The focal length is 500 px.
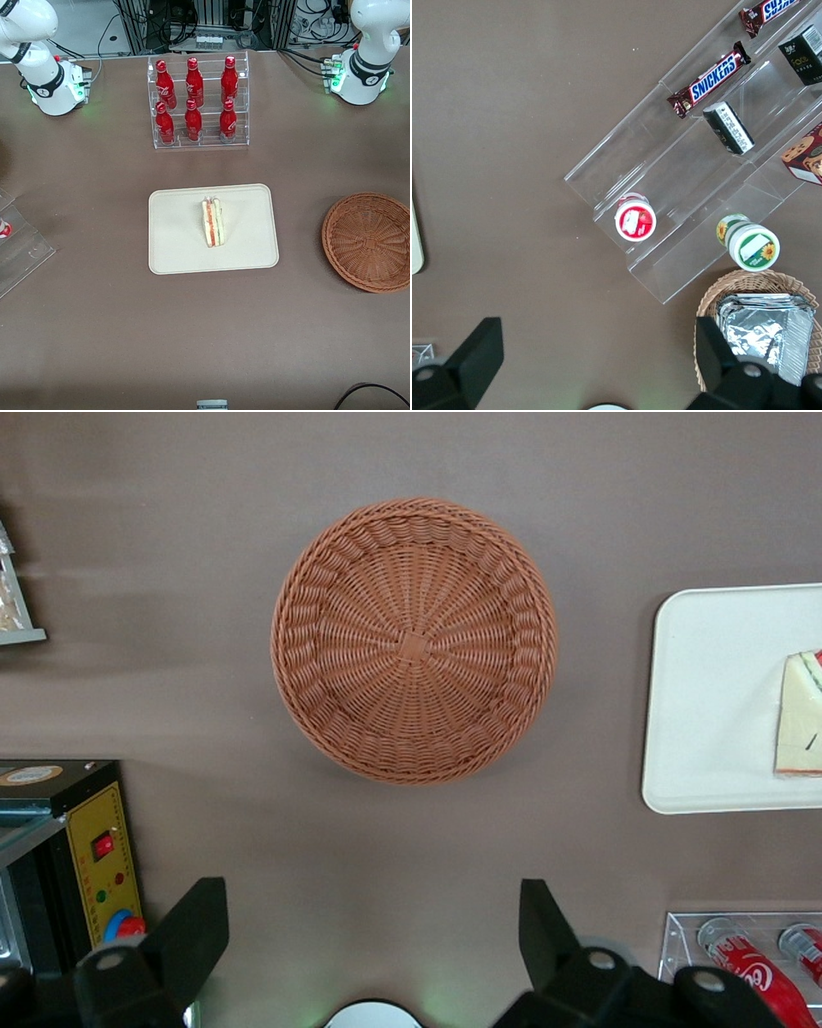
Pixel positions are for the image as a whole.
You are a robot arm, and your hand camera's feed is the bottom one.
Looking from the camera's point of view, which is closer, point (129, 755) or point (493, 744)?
point (493, 744)

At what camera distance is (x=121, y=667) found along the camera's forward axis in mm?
577

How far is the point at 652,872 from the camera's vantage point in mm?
637

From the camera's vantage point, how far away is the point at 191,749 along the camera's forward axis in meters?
0.603

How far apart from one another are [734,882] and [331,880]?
52.2 cm

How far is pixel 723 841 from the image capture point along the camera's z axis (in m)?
0.623

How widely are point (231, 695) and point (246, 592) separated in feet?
0.398

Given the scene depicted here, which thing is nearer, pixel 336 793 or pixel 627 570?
pixel 627 570

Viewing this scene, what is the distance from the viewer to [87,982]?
0.319 feet

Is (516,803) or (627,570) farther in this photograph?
(516,803)

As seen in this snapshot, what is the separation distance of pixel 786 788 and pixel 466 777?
1.306ft

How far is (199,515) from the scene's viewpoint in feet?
1.742

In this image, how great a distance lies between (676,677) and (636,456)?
240mm

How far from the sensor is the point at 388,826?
0.626 metres

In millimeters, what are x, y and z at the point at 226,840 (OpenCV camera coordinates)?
(-240, 145, 635)

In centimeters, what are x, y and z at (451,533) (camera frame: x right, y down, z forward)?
(3.7, -19.4, 49.8)

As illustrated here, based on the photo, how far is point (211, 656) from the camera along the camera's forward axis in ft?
1.876

